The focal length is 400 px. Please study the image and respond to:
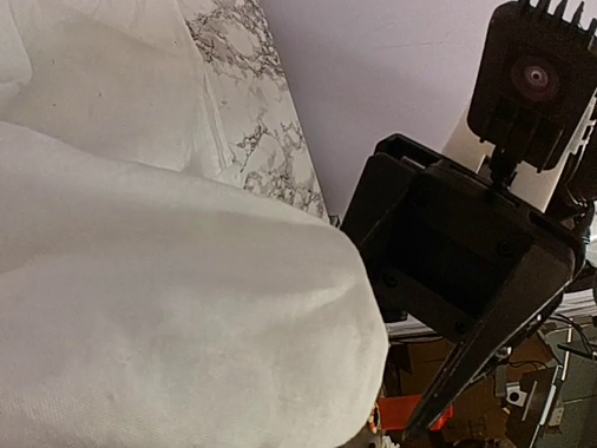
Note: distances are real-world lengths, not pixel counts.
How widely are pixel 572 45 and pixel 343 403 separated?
0.105m

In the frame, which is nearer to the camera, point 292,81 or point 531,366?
point 292,81

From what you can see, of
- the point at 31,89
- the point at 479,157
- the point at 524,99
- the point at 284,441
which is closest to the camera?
the point at 284,441

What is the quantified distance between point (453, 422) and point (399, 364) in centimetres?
94.1

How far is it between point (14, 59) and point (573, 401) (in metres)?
3.494

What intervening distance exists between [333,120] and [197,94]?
0.363 metres

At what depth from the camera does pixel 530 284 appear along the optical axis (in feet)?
0.378

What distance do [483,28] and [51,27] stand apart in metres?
0.614

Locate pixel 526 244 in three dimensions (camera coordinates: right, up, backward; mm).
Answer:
(83, -7, -129)

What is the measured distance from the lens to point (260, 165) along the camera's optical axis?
0.472 metres

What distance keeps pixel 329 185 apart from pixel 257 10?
13.28 inches

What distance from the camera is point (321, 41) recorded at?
2.066ft

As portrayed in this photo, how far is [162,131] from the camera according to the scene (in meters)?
0.297

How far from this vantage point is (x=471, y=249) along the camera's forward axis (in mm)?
148

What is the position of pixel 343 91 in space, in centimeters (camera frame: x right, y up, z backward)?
(7.8, 22.8, -65.6)

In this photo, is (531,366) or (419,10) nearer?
(419,10)

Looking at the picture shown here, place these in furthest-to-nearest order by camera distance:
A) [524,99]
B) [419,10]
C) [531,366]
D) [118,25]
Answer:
1. [531,366]
2. [419,10]
3. [118,25]
4. [524,99]

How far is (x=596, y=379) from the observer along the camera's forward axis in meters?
2.269

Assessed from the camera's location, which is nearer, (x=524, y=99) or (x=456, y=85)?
(x=524, y=99)

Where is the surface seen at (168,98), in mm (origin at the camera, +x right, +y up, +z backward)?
(-109, 106, -311)

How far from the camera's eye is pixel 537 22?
8.3 cm

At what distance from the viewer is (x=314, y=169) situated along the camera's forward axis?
72.6 centimetres

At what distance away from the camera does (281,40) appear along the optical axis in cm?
64.1
